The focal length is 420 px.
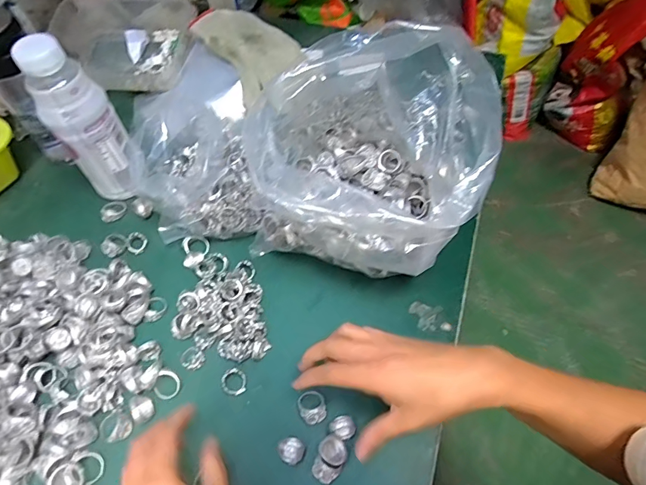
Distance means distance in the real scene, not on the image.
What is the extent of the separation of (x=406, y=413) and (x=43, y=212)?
0.48 m

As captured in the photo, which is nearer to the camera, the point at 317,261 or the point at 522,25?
the point at 317,261

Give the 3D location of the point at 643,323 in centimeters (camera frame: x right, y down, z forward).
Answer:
(90.5, 22.9, 118.2)

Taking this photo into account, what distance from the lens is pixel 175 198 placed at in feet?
1.56

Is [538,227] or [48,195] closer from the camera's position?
[48,195]

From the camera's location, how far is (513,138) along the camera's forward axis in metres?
1.62

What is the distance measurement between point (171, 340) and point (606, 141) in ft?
5.56

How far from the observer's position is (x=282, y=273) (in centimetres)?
47.2

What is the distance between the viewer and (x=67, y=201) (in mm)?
527

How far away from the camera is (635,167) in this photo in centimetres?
130.1

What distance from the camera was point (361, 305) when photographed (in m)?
0.45

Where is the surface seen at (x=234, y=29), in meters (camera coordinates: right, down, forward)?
(-0.130, -0.313, 0.616)

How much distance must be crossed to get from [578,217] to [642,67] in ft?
1.70

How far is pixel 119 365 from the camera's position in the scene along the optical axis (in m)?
0.41

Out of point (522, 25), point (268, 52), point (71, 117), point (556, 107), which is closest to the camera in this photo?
point (71, 117)

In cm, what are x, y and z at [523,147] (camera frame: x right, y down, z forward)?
(76.1, -35.9, 158.9)

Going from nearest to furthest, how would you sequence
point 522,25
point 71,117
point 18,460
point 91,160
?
point 18,460 < point 71,117 < point 91,160 < point 522,25

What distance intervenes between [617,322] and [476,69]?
1.17m

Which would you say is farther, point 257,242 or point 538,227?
point 538,227

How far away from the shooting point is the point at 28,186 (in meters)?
0.54

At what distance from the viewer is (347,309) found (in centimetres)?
45.1

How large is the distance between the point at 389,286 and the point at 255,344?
154 mm

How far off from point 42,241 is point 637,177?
1549 millimetres
